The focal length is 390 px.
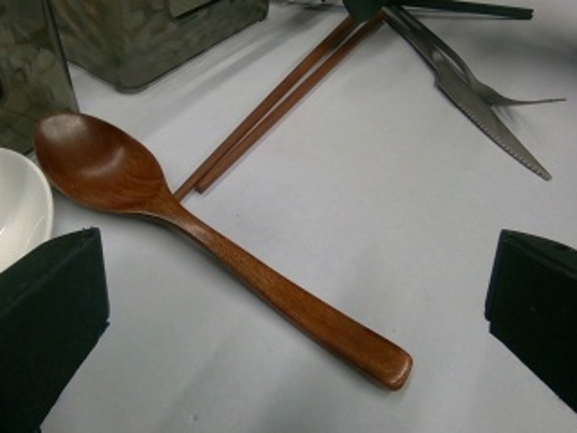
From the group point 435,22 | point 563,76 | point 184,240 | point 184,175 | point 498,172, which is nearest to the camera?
point 184,240

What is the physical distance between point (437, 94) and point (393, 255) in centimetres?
14.7

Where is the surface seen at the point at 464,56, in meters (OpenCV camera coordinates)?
(0.137, -0.126, 0.315)

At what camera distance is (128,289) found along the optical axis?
5.65 inches

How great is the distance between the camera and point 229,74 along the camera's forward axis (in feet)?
0.804

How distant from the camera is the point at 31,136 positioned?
0.173m

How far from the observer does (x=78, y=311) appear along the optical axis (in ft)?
0.228

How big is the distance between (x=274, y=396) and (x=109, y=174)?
0.369 ft

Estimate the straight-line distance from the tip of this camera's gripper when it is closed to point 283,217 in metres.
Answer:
0.067

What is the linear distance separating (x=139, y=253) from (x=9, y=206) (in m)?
0.052

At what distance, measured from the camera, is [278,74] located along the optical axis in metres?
0.254

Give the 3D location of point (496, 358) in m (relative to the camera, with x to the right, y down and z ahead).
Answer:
(0.079, 0.054, 0.155)

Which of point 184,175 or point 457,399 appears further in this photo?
point 184,175

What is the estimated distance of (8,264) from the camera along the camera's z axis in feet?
0.426

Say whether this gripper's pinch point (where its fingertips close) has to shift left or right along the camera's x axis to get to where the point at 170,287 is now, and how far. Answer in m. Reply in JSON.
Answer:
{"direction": "left", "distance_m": 0.048}

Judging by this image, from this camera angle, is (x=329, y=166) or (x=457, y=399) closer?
(x=457, y=399)

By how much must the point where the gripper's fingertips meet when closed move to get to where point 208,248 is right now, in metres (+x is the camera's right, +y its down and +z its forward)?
(-0.034, 0.006, 0.040)

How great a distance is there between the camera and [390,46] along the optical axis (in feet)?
1.004

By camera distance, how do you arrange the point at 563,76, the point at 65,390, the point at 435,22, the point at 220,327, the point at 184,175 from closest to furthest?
the point at 65,390
the point at 220,327
the point at 184,175
the point at 563,76
the point at 435,22

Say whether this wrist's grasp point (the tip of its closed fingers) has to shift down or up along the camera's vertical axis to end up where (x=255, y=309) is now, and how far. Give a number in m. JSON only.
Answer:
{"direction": "down", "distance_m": 0.029}

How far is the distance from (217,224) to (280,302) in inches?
1.84

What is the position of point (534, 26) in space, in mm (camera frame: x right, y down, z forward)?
(229, -178, 379)

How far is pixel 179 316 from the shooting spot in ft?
0.462

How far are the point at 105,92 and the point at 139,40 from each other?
0.036 meters

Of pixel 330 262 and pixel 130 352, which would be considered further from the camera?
pixel 330 262

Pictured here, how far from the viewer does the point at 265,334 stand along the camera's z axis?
0.469ft

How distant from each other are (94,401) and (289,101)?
18.5 centimetres
